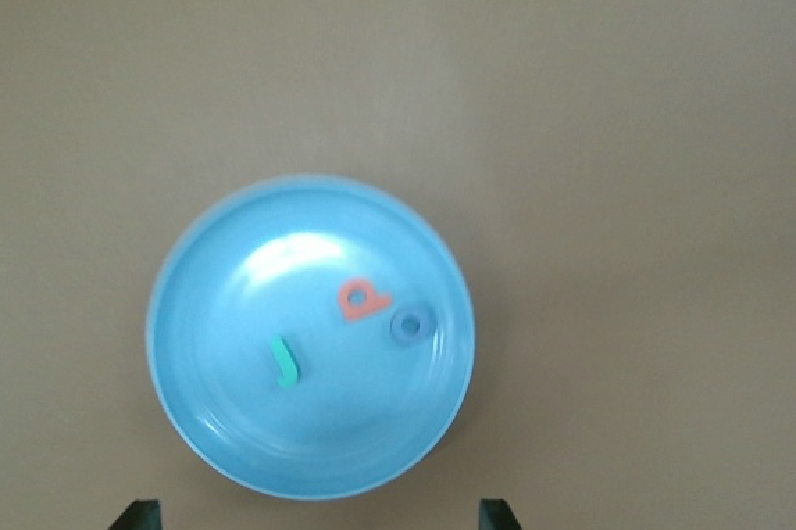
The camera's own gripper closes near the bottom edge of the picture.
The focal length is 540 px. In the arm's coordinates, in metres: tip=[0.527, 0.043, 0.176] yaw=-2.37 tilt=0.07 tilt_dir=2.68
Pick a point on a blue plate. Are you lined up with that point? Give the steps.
Blue plate: at (313, 322)
Spot straight below the gripper: (333, 361)
Offset right in the picture ≈ -0.012 m
Offset up in the picture ≈ 0.025 m
Picture right, in the arm's axes = (cos(yaw), sin(yaw)) = (cos(-2.37), sin(-2.37)) = (-0.717, -0.697)
Picture up, in the arm's axes = (-sin(yaw), cos(yaw)) = (0.697, -0.717)
Move = offset right × picture right + offset up × picture up = -0.012 × (-0.717, -0.697) + 0.025 × (0.697, -0.717) = (0.026, -0.010) m
New position = tip + move = (0.527, 0.043) + (0.026, -0.010) = (0.553, 0.033) m
Length of the move = √(0.026² + (-0.010)²) = 0.028 m
Lined up (within 0.02 m)? 0.028 ≥ 0.02, so no
